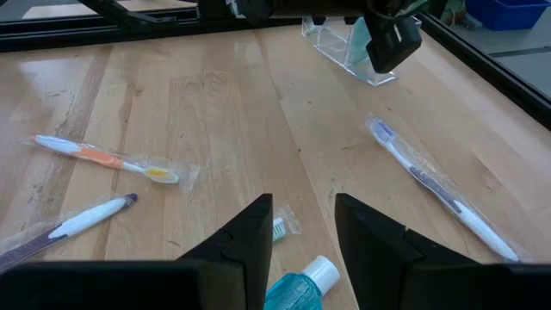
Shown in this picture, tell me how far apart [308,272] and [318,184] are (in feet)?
0.311

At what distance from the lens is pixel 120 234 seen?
237 mm

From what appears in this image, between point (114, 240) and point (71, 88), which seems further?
point (71, 88)

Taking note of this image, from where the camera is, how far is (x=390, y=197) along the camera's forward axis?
0.869 feet

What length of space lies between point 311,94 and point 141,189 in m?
0.234

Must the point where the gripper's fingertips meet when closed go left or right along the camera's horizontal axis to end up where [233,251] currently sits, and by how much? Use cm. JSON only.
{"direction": "left", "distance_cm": 2.0}

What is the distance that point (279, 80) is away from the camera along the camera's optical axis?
1.287 feet

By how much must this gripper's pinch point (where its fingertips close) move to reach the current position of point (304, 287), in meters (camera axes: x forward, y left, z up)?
(0.084, -0.008, -0.072)

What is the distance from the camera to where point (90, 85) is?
0.382 meters

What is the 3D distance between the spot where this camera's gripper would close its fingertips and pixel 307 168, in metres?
0.180

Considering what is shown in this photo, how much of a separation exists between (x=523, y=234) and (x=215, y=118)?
32.5cm

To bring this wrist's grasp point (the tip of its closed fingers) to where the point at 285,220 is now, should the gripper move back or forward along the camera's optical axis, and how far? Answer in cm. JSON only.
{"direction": "forward", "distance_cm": 13.9}

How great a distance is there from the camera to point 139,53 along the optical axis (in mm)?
440

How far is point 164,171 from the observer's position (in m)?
0.276

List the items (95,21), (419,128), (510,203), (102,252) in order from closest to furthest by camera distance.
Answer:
(102,252)
(510,203)
(419,128)
(95,21)

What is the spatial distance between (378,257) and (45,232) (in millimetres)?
277

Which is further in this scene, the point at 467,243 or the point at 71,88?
the point at 71,88

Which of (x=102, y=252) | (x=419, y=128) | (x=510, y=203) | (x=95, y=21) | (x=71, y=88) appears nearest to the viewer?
(x=102, y=252)

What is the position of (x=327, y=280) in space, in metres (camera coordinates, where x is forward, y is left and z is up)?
(0.198, -0.036, -0.088)

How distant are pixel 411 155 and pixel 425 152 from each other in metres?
0.017

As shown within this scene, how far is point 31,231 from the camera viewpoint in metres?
0.235

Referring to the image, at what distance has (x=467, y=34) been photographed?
2.329 m

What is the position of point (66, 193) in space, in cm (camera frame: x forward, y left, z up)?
(26.3, 20.1, -3.5)

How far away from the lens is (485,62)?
39.6 centimetres

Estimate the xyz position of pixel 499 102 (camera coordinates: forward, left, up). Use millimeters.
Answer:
(363, -292, 71)

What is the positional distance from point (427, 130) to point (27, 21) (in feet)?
2.079

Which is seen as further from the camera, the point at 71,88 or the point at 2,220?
the point at 71,88
